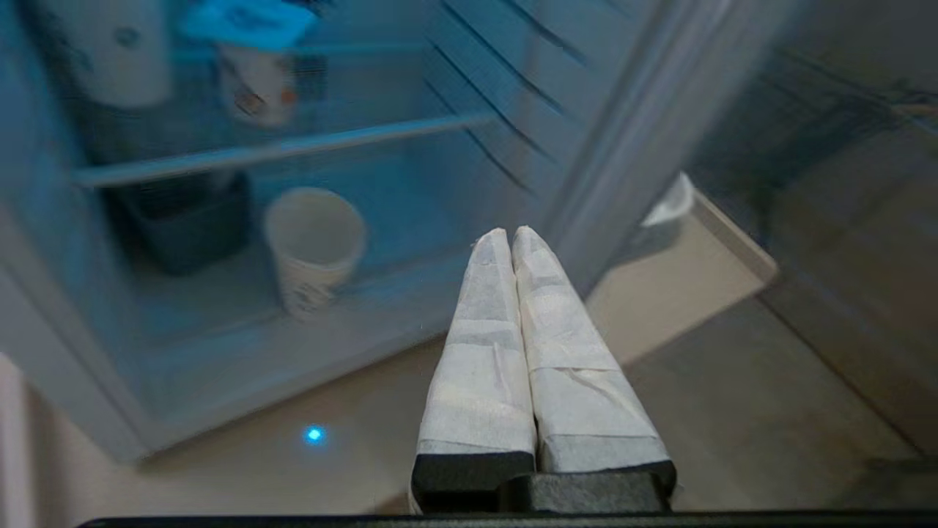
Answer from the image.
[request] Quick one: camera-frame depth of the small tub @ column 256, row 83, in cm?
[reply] Approximately 29.3 cm.
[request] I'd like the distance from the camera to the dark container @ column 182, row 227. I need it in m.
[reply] Approximately 0.366 m.
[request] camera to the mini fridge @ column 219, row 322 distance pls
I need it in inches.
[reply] Approximately 15.5 in.
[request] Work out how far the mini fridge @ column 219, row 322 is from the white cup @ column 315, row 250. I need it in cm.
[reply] Approximately 11.1 cm.
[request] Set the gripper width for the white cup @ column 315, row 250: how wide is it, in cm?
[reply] Approximately 7.0 cm.
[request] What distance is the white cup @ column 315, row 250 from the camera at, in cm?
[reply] Approximately 36.5 cm.
